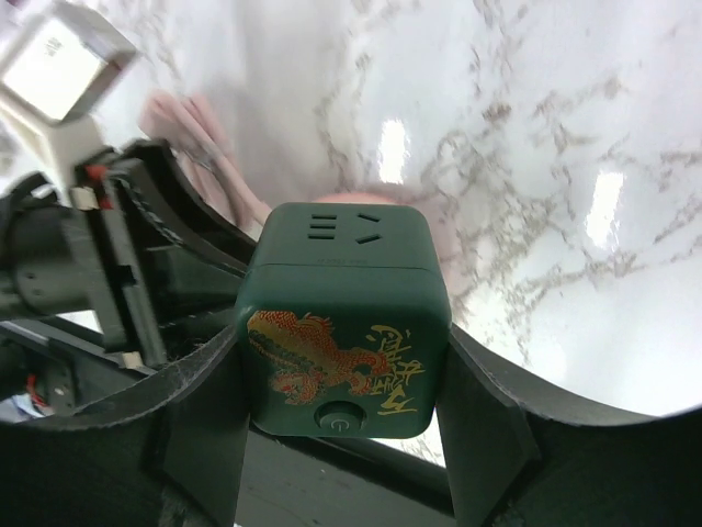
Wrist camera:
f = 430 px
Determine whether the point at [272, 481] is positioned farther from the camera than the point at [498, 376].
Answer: yes
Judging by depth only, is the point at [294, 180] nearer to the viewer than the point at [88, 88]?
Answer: no
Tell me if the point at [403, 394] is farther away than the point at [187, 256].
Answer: no
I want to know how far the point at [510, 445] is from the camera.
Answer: 7.6 centimeters
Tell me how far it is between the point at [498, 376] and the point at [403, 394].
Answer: 3.4 centimeters
